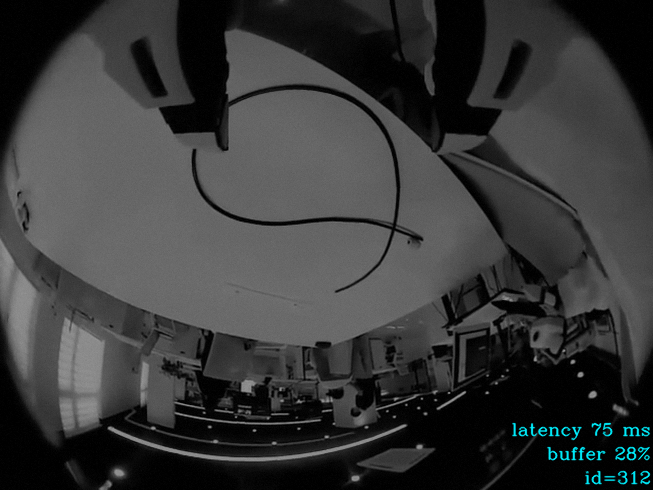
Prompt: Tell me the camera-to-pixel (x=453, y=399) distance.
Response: About 381 centimeters.

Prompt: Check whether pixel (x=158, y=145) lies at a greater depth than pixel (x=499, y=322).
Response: Nope.

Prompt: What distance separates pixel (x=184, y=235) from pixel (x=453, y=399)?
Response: About 652 centimeters.

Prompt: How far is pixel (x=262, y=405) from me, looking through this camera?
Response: About 246 centimeters.

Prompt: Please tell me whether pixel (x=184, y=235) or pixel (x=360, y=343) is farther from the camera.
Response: Pixel (x=360, y=343).

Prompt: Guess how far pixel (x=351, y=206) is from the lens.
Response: About 38 centimeters.

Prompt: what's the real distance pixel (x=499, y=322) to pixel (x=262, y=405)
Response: About 320 centimeters.

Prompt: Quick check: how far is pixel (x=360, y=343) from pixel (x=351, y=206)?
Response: About 403 centimeters.

